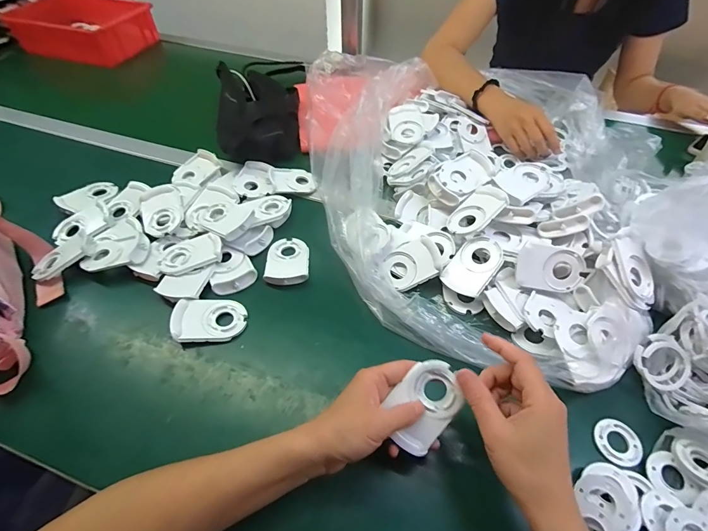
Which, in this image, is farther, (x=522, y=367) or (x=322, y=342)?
(x=322, y=342)

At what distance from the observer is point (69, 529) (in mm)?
275

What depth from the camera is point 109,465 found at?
0.35 m

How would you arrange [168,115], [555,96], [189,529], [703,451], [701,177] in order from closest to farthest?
[189,529] → [703,451] → [701,177] → [555,96] → [168,115]

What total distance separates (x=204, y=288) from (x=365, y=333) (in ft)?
0.71

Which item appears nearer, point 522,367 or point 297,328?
point 522,367

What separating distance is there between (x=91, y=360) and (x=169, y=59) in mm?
1013

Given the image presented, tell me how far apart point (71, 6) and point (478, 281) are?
1323mm

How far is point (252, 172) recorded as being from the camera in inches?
24.47

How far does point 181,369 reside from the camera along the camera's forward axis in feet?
1.36

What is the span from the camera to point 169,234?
20.95 inches

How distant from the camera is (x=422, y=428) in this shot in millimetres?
335

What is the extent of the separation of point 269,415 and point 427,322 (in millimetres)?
198

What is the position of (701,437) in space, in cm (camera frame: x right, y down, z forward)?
(34.9, 17.3, 35.7)

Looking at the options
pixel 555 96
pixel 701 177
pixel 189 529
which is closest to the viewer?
pixel 189 529

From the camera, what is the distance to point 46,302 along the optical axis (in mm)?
460

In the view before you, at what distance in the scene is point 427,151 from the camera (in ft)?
1.97

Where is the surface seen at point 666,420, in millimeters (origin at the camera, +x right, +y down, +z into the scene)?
(320, 159, 365)

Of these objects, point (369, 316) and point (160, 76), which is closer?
point (369, 316)

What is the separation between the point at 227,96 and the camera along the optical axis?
667 millimetres

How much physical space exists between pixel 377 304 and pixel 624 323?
27.8cm

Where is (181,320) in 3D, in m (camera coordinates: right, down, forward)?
(-0.206, 0.066, 0.437)
